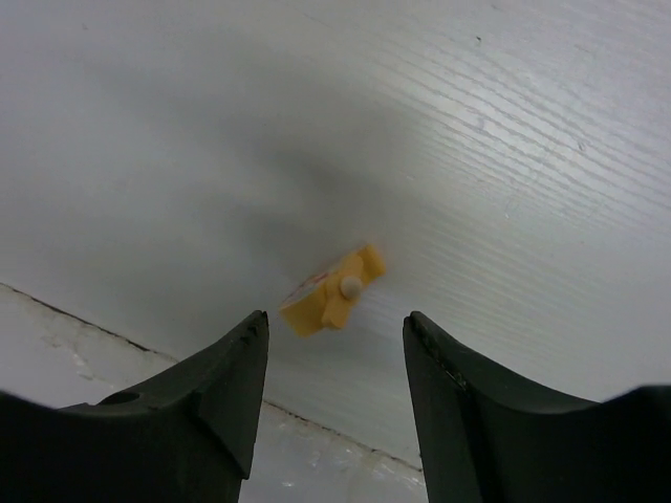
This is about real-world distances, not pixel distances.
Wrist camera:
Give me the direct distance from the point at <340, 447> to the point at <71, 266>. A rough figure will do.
Straight line: 17 centimeters.
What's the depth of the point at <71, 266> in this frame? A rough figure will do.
21 centimeters.
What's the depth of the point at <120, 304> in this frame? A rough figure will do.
Maybe 21 centimeters.
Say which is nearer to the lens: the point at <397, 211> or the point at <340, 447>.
The point at <397, 211> is in front.
